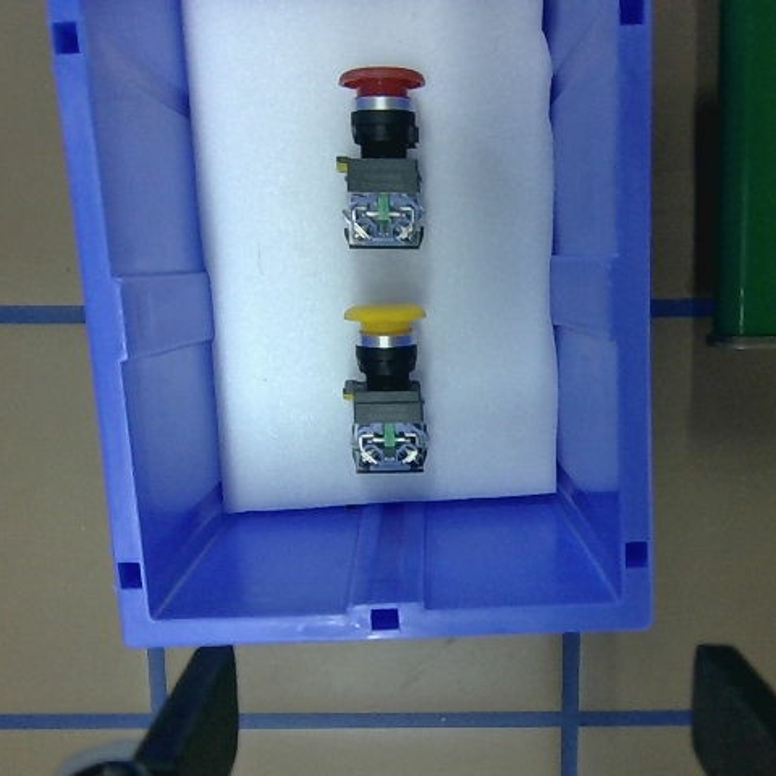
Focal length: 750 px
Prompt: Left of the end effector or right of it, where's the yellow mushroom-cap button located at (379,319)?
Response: I'm going with left.

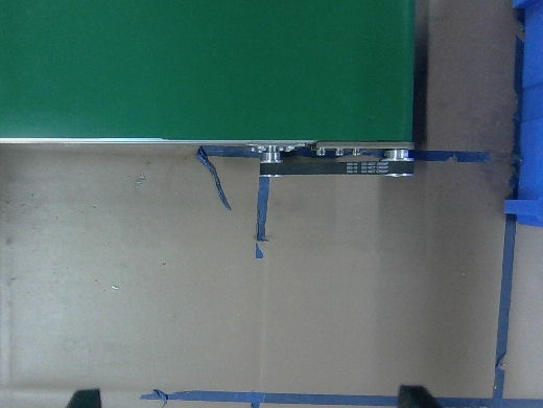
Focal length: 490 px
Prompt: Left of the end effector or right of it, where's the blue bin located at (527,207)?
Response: I'm going with right.

